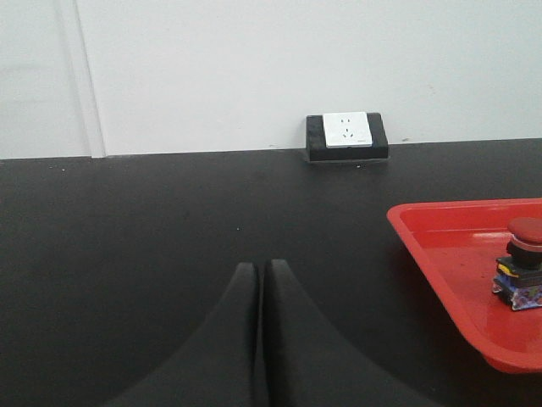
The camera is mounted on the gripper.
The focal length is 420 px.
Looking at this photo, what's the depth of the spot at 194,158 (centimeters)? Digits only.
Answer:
84.3
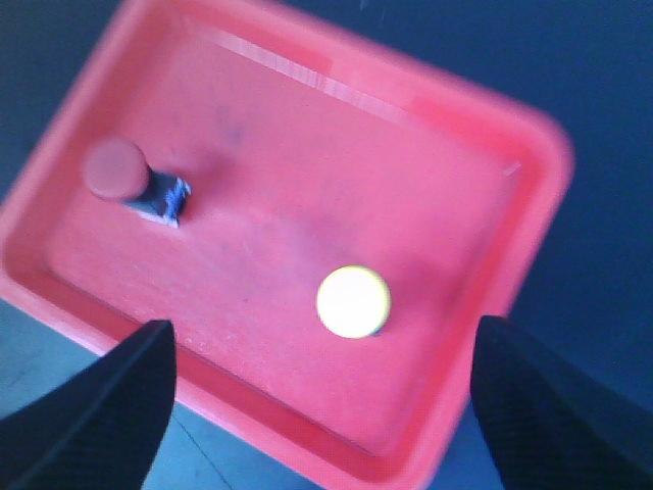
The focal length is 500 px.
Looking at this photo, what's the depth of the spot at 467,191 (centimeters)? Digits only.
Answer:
34.8
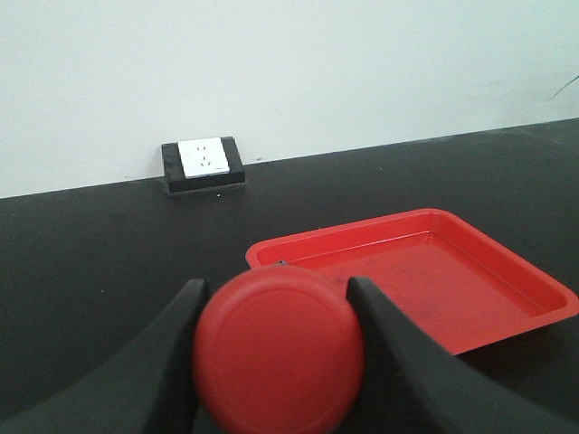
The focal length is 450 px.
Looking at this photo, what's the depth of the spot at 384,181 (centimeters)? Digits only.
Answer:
87.5
